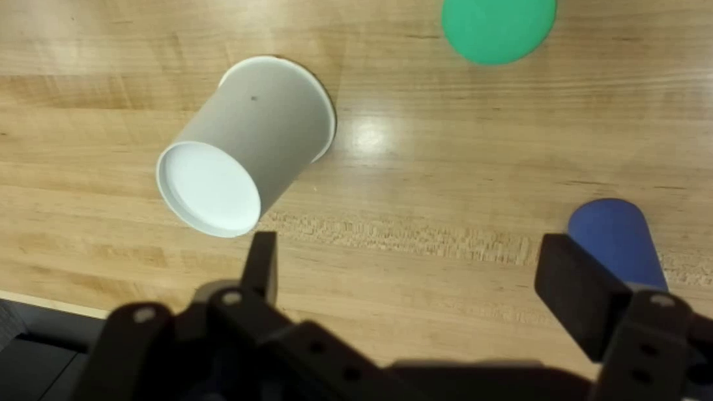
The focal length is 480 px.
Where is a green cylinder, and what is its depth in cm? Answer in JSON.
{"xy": [499, 12], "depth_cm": 16.1}
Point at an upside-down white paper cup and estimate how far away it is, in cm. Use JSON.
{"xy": [242, 138], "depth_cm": 22.8}
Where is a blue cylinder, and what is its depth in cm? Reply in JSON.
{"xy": [614, 240], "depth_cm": 23.5}
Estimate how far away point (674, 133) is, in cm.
23.5
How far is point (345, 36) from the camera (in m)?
0.261
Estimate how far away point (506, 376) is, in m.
0.092
